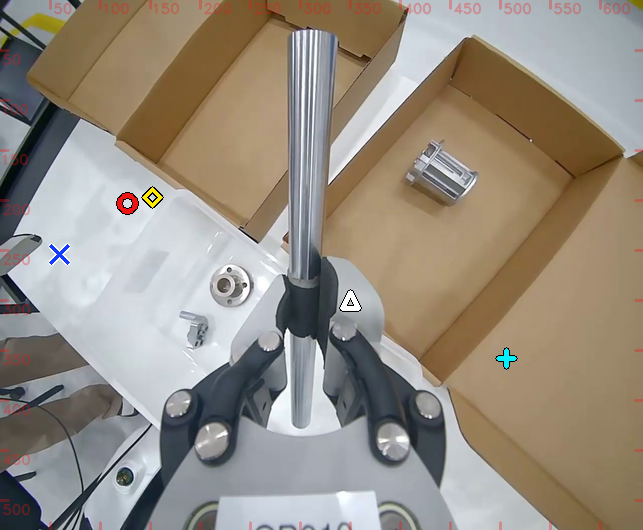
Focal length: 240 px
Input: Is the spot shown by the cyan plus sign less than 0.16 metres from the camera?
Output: no
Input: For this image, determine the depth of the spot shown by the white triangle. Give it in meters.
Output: Maybe 0.098 metres.
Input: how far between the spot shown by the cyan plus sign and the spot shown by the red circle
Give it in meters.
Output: They're about 0.513 metres apart.
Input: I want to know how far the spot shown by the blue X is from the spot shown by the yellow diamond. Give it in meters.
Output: That's roughly 0.193 metres.
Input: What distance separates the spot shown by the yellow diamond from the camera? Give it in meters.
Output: Its depth is about 0.343 metres.
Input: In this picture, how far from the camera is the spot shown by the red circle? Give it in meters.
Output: 0.349 metres from the camera.
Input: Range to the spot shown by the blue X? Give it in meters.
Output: 0.362 metres or so.
